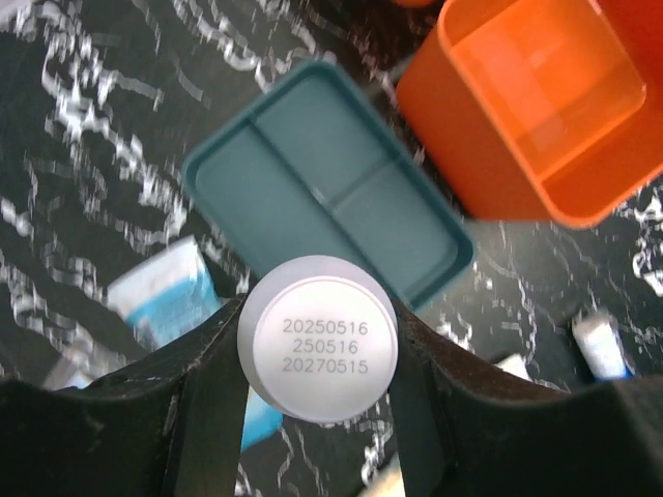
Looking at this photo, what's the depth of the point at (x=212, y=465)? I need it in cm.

8.7 cm

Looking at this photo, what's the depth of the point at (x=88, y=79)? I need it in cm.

32.6 cm

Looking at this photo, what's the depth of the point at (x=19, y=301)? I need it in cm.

33.2 cm

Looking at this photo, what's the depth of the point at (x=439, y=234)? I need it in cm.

36.0 cm

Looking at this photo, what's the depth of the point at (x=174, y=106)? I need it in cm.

33.4 cm

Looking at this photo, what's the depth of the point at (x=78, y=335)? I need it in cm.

33.9 cm

